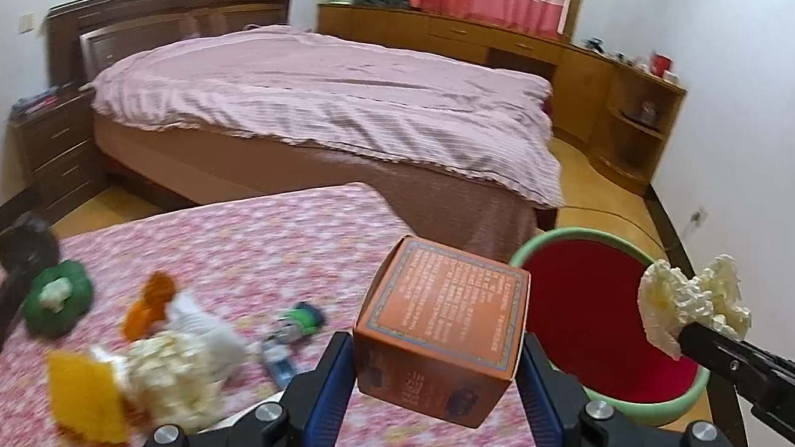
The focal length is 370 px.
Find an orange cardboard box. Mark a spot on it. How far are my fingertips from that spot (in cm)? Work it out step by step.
Where the fingertips would meet: pixel (438, 342), depth: about 13.1 cm
Orange cardboard box: pixel (438, 332), depth: about 10.3 cm
Forward = object depth - fingertip depth = 10.3 - 13.1 = -2.8 cm
Right of the fingertips: about 0.0 cm
Down from the fingertips: about -1.0 cm
Straight-line distance = sqrt(forward^2 + right^2 + down^2) = sqrt((-2.8)^2 + 0.0^2 + (-1.0)^2) = 3.0 cm
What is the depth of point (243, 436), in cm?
6.4
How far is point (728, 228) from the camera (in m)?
1.159
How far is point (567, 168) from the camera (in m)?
2.349
